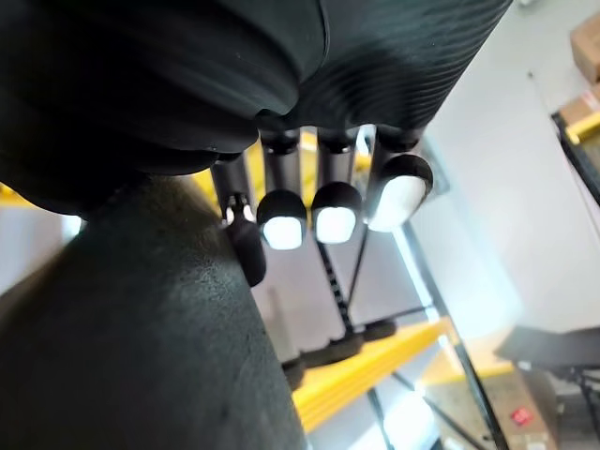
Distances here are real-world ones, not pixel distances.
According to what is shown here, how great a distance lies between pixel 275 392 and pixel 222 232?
45 mm

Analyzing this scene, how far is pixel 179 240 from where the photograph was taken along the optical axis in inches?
2.44

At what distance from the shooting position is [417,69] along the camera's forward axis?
0.072m

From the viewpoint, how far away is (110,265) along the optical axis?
47 mm

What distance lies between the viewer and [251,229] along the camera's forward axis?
106mm

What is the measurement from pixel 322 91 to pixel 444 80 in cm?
3.3

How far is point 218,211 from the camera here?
0.105 metres

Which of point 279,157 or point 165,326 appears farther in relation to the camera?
point 279,157

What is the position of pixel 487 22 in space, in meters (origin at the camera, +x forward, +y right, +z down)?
(0.062, 0.043, -0.048)

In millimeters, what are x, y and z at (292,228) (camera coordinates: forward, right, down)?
(118, 0, -4)

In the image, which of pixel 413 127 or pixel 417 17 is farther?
pixel 413 127

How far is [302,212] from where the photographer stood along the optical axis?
119 mm

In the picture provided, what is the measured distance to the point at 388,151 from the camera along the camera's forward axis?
104 mm

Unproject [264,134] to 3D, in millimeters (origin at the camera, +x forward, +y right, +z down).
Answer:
(118, -12, -43)

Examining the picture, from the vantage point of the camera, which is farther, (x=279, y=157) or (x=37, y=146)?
(x=279, y=157)

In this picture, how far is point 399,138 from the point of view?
10.0 cm

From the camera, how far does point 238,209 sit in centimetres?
10.6

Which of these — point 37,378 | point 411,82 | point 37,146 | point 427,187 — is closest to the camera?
point 37,378

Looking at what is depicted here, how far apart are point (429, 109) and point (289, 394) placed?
0.306 ft

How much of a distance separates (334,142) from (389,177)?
0.088ft

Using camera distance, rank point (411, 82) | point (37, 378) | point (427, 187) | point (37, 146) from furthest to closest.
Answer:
point (427, 187), point (411, 82), point (37, 146), point (37, 378)

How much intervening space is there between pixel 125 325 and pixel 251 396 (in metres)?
0.027
